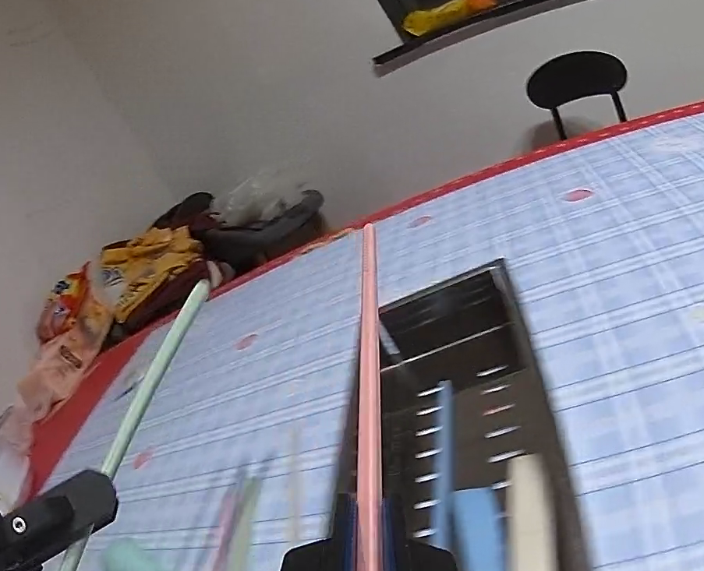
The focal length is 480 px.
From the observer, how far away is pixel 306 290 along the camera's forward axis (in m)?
0.524

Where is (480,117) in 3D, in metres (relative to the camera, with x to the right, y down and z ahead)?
(0.333, -0.462, 1.203)

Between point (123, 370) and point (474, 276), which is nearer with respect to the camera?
point (474, 276)

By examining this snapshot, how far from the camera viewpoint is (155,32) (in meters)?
1.232

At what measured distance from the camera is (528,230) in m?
0.383

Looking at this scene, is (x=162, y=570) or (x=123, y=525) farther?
(x=123, y=525)

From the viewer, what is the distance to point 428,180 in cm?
131.5

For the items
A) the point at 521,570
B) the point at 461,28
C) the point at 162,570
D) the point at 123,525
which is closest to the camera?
the point at 521,570

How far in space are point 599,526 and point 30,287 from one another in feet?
3.704

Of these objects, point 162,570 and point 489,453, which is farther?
point 162,570

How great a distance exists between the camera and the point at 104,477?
14.6cm

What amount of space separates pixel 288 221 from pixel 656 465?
1.085 m

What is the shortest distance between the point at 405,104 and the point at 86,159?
2.922ft

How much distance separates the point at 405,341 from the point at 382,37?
43.66 inches

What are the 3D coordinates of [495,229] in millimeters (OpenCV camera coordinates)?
(126, -53, 416)

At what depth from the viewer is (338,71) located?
1220 millimetres

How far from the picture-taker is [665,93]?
103.4 centimetres

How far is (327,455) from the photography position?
10.61 inches

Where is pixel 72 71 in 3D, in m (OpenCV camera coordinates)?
(-0.871, -0.732, 1.238)

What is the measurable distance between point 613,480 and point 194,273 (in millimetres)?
946

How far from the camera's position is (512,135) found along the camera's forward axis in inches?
47.47

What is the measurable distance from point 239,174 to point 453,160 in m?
0.618

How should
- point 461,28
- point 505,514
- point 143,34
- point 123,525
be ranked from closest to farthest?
point 505,514 < point 123,525 < point 461,28 < point 143,34
